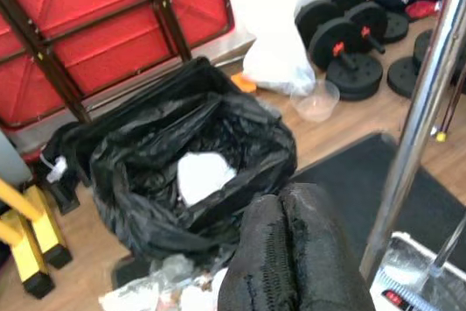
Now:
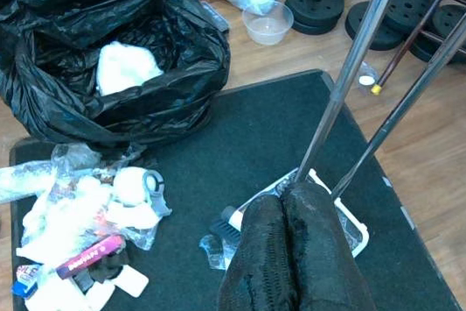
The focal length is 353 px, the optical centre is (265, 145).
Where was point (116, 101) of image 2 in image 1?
[204, 208]
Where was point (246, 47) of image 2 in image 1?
[301, 128]
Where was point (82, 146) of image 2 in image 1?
[177, 257]
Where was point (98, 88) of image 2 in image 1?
[180, 198]
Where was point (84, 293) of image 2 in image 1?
out of view
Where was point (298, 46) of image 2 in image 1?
[350, 115]
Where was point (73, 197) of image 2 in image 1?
[177, 310]
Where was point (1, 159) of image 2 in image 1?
[104, 284]
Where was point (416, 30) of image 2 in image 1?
[463, 73]
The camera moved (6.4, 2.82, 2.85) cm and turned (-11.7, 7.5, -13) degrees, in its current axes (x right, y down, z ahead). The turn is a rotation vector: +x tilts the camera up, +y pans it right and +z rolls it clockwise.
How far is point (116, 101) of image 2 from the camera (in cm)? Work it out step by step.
Match in image 1: (204, 208)
Lens distortion: small
Without the rotation = (204, 208) rotated by (11.7, -7.5, 13) degrees = (151, 116)
Shift in x = 151 - 116 = 35 px
Pixels from centre = 151 - 265 = -114 px
Depth = (focal length * move right - pixels from centre * move ahead) / shift = (353 * 6.4 - (-114) * 2.85) / 35 = (2259.2 - (-324.9)) / 35 = 2584.1 / 35 = 73.8 cm
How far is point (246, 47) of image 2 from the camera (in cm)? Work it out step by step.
Match in image 1: (301, 128)
Lens distortion: small
Without the rotation = (301, 128) rotated by (11.7, -7.5, 13) degrees = (267, 58)
Shift in x = 267 - 246 = 21 px
Pixels from centre = 267 - 265 = 2 px
Depth = (focal length * move right - pixels from centre * move ahead) / shift = (353 * 6.4 - 2 * 2.85) / 21 = (2259.2 - 5.7) / 21 = 2253.5 / 21 = 107.3 cm
